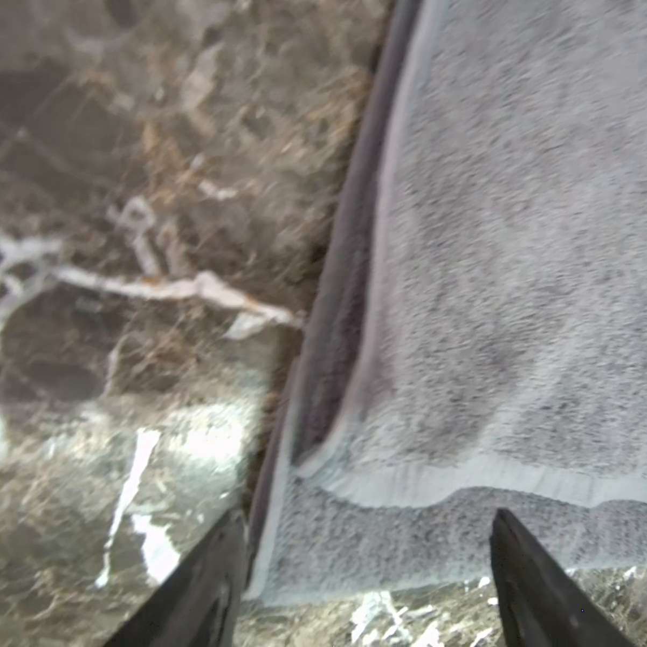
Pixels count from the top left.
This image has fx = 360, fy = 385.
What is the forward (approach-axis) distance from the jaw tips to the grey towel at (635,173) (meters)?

0.114

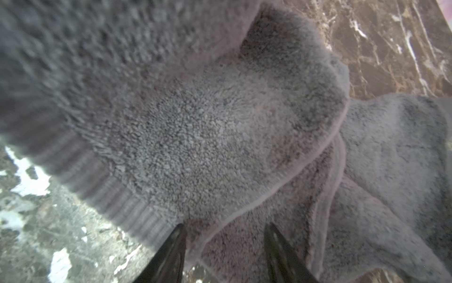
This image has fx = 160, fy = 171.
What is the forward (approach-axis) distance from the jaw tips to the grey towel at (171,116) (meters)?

0.037

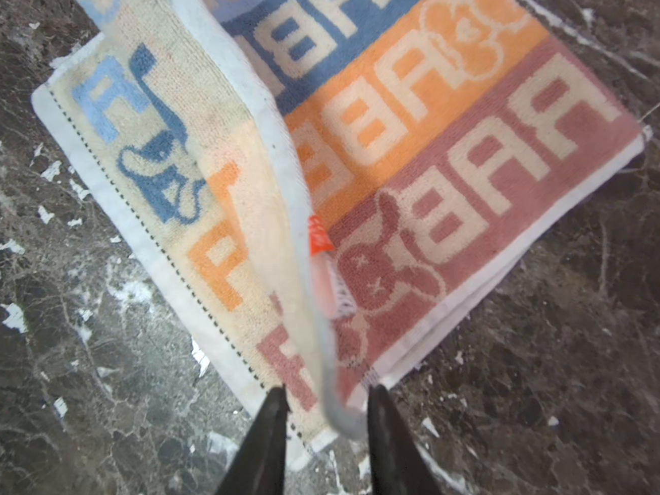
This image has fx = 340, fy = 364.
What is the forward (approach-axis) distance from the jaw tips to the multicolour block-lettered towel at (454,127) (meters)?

0.124

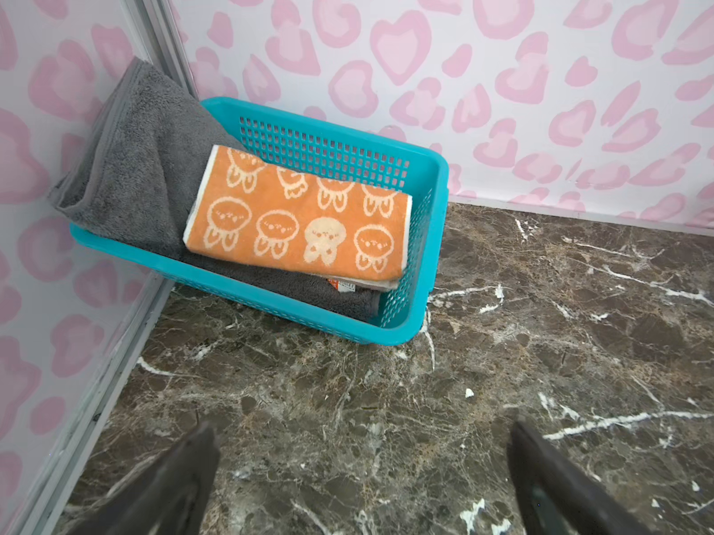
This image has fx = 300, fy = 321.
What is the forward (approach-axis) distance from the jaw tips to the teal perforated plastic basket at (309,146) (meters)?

0.393

